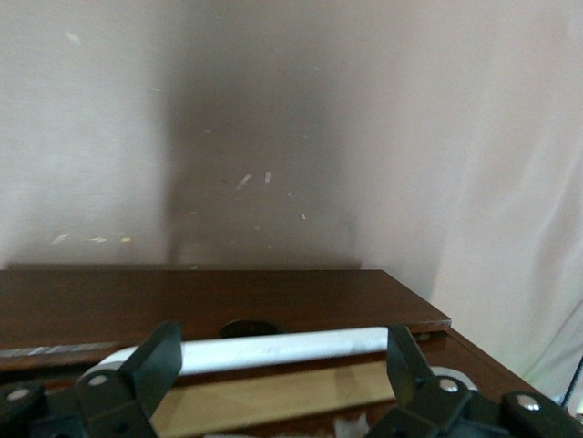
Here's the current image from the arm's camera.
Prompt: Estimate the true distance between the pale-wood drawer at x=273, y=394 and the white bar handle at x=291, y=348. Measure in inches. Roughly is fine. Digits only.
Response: 1

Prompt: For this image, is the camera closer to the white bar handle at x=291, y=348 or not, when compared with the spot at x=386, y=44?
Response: Yes

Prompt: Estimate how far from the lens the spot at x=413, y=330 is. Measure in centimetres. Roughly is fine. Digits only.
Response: 26

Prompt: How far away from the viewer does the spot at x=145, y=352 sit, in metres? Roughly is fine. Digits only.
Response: 0.13

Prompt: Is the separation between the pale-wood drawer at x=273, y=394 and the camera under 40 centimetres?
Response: Yes

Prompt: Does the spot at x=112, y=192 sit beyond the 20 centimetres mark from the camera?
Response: Yes

